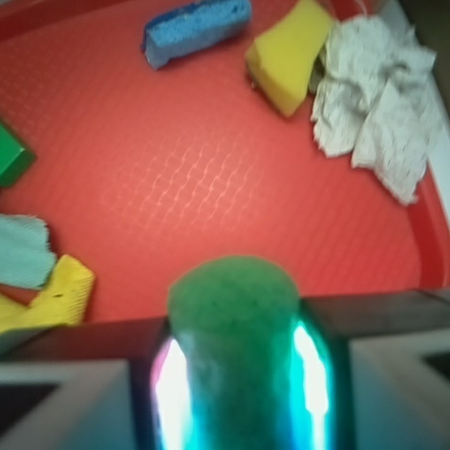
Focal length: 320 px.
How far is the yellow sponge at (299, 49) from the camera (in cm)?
19.1
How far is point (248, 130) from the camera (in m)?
0.214
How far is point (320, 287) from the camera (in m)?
0.214
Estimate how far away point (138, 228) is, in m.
0.205
